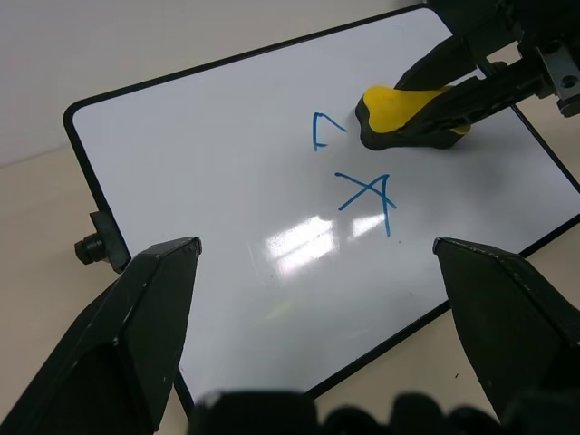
How far is the eraser at <403, 116> from where the picture was taken? I need it in cm.
21 cm.
From the camera, how far is the surface at <194, 255>? I need it in cm.
10 cm.
Estimate depth: the surface at <318, 345>. I need it in cm.
18 cm.
farther from camera: the surface at <212, 129> than the surface at <128, 387>? (yes/no)
Yes.
Estimate the distance from the camera to the surface at <507, 387>. I need it in cm.
7 cm.
How far off is the surface at <212, 129> from the eraser at <403, 116>? I need it in cm.
11 cm.
Camera-to-surface at <500, 256> range? I need it in cm.
8 cm.
